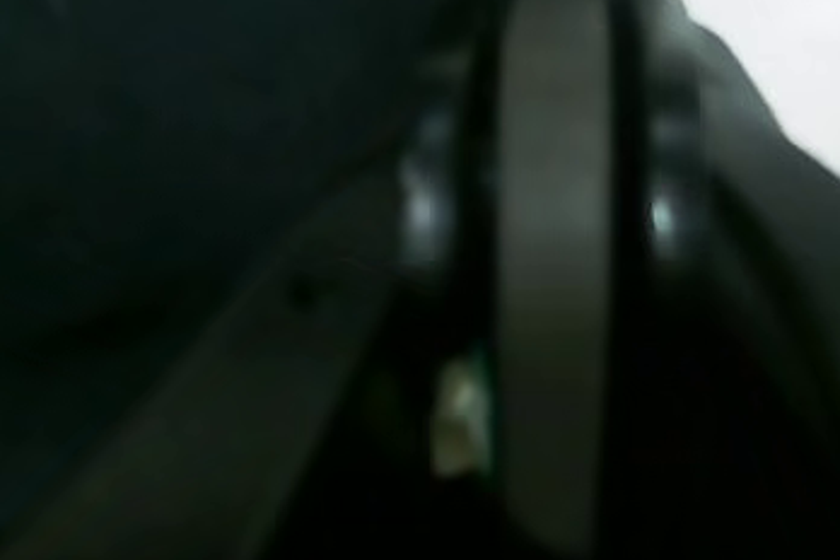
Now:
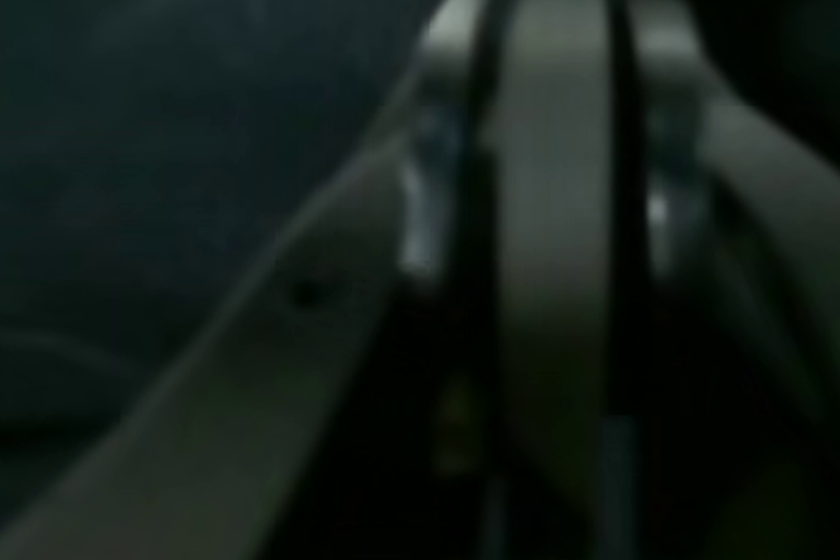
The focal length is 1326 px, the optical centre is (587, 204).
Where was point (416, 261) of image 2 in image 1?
on the gripper
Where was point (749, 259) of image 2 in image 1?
on the gripper
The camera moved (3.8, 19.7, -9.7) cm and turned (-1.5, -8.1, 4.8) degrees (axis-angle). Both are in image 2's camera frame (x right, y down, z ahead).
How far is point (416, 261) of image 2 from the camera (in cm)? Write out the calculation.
Match in image 1: it moves with the camera, so can't triangulate
Estimated depth ≈ 9.0 cm
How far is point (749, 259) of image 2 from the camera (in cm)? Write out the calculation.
Match in image 1: it moves with the camera, so can't triangulate
Estimated depth ≈ 9.3 cm
